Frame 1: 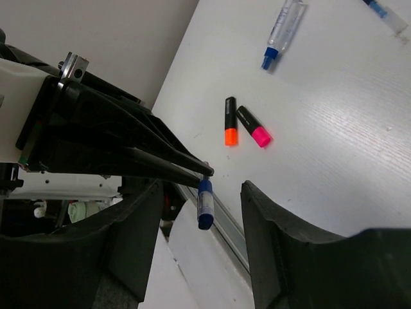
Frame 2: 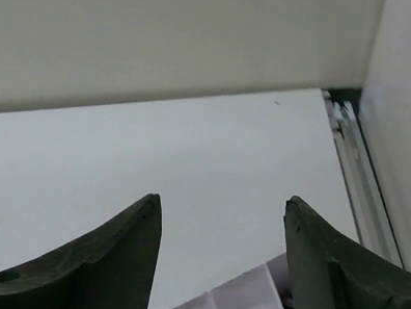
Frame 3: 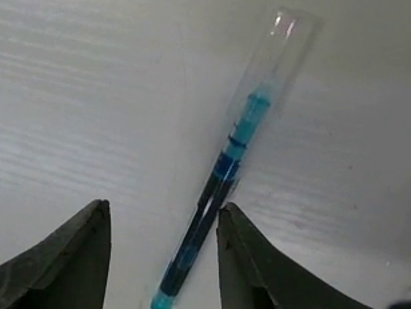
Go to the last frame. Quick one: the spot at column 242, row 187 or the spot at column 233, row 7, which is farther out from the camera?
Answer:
The spot at column 242, row 187.
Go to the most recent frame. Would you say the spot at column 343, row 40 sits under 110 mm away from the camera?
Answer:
No.
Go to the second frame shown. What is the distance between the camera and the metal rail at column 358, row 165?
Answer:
558 mm.
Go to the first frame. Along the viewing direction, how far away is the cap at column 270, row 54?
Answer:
461 mm.
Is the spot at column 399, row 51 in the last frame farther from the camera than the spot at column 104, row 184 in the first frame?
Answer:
No.
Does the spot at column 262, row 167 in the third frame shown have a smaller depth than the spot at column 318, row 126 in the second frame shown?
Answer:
Yes.
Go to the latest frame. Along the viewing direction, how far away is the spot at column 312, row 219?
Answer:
213 mm.
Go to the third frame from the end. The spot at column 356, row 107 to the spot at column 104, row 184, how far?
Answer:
497 mm.
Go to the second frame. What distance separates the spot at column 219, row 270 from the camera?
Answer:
447 mm.
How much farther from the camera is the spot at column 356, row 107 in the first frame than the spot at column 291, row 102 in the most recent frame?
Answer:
166 mm.
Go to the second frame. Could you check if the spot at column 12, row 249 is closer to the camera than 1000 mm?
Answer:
Yes.
